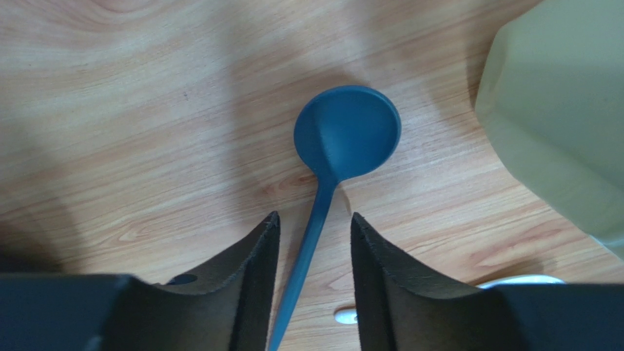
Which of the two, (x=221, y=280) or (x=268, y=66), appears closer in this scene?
(x=221, y=280)

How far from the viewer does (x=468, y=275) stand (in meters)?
0.179

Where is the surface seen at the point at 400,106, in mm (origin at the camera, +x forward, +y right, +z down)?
(131, 35, -30)

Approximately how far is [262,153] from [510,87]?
95mm

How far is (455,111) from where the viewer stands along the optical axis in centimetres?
13.4

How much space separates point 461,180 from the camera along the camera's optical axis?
15.0 cm

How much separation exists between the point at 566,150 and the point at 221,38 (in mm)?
114

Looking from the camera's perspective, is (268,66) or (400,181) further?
(400,181)

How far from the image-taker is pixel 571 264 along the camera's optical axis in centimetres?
18.1

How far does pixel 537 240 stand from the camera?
171mm

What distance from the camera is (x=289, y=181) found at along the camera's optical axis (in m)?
0.144

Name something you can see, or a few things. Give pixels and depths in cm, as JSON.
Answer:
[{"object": "cup", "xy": [556, 109], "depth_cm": 8.3}, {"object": "table", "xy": [146, 109], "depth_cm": 12.5}, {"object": "spoon", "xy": [344, 135], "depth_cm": 13.0}]

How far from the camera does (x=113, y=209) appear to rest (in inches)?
5.67

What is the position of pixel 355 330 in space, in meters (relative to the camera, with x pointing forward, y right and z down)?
(0.194, 0.024, 0.094)

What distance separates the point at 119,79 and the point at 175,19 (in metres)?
0.032

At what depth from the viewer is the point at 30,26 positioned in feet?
0.358

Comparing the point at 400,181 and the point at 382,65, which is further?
the point at 400,181

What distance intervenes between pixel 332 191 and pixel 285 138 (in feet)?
0.106
